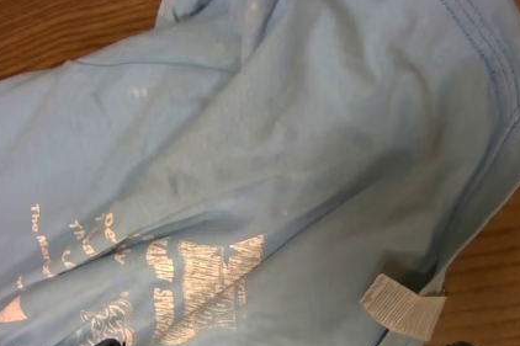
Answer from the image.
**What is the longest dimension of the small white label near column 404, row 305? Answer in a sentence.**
The length of the small white label near column 404, row 305 is about 1.6 inches.

